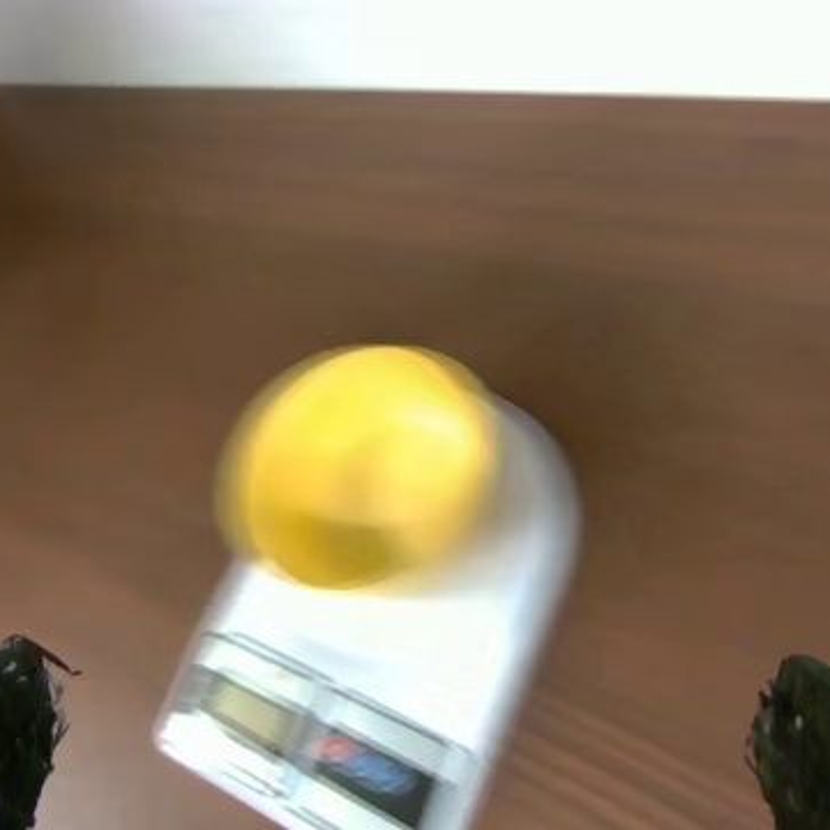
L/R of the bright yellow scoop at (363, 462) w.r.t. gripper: left
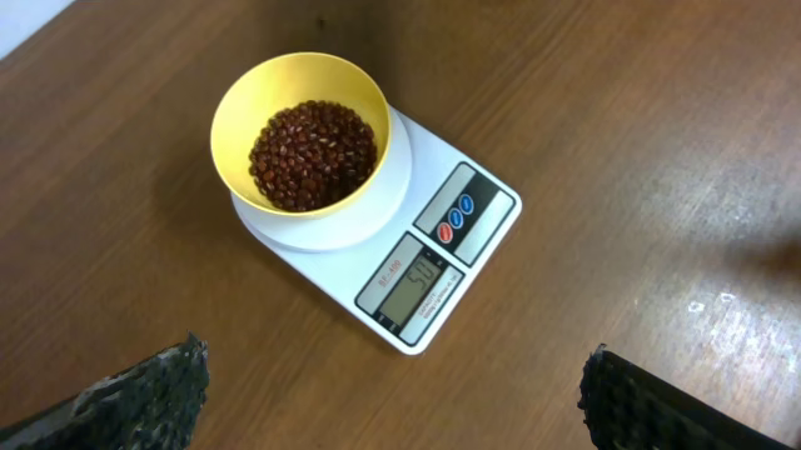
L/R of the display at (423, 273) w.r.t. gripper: right
